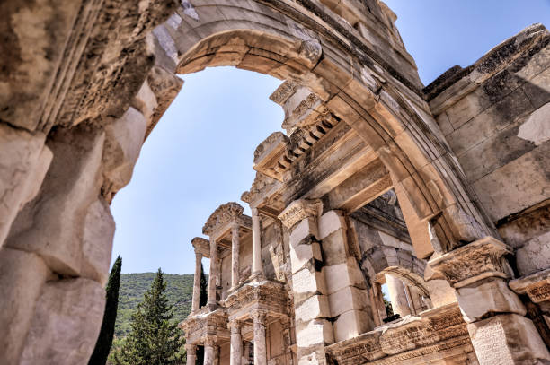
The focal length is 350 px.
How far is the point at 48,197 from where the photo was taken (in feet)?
4.73

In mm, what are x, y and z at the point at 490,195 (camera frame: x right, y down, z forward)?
(3059, 192, 4969)

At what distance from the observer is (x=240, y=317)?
13297mm

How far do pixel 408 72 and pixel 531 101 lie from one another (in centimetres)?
260

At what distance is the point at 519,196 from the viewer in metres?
4.63

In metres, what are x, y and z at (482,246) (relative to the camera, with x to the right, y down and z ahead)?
(2.49, 0.77, 4.20)

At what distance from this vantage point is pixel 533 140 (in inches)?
184

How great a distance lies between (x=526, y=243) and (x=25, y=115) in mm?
5352

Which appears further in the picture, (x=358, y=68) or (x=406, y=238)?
(x=406, y=238)

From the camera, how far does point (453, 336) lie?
4520 millimetres

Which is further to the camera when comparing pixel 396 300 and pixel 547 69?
pixel 396 300

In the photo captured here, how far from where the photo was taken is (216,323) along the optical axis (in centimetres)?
1518

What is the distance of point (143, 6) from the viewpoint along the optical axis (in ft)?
3.95

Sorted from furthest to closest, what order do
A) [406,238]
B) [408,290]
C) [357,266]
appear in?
[408,290] → [406,238] → [357,266]

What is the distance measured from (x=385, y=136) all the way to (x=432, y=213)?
1.28m

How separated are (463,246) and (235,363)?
1108cm

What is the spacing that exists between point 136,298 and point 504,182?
6214 centimetres

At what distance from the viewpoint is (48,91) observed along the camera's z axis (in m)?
1.18

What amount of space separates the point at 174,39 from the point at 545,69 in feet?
16.9

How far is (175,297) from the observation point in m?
53.4

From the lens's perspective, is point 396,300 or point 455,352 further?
point 396,300

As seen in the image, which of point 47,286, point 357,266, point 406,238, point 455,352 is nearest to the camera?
point 47,286

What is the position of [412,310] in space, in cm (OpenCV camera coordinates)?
(426, 397, 1079)
